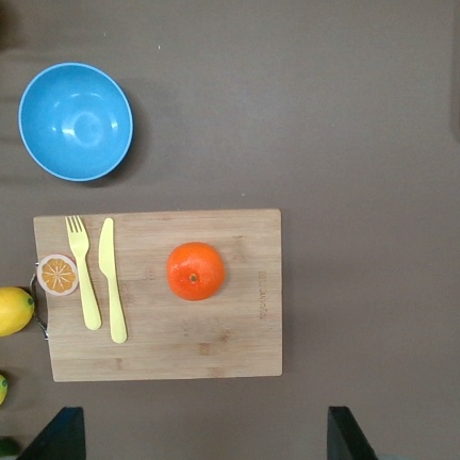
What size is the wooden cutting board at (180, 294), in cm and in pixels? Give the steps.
Physical size ≈ 32.3 cm
Edges: (47, 298), (281, 292)
Size in the image = √((281 - 47)² + (298 - 292)²) = 234 px
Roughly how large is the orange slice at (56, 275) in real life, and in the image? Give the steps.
Physical size ≈ 5.6 cm
Edges: (56, 255), (56, 295)
Size in the image = 295 - 255 = 40 px
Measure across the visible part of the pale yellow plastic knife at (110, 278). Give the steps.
Physical size ≈ 16.6 cm
Edges: (103, 223), (118, 341)
Size in the image = √((118 - 103)² + (341 - 223)²) = 119 px
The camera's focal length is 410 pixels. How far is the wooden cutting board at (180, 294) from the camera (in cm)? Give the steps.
Distance from the camera = focal length · physical size / size in the image = 410 · 32.3 / 234 = 56.6 cm
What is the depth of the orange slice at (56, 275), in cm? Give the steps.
Distance from the camera = focal length · physical size / size in the image = 410 · 5.6 / 40 = 57.4 cm
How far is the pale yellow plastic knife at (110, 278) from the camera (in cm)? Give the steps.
Distance from the camera = focal length · physical size / size in the image = 410 · 16.6 / 119 = 57.2 cm
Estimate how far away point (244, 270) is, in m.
0.562
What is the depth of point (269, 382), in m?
0.605
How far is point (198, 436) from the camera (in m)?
0.620
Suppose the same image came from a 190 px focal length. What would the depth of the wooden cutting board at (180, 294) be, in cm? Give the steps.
Distance from the camera = focal length · physical size / size in the image = 190 · 32.3 / 234 = 26.2 cm
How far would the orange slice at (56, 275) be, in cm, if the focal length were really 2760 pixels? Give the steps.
Distance from the camera = focal length · physical size / size in the image = 2760 · 5.6 / 40 = 386.4 cm
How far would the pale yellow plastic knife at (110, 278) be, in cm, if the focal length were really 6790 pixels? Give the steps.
Distance from the camera = focal length · physical size / size in the image = 6790 · 16.6 / 119 = 947.2 cm
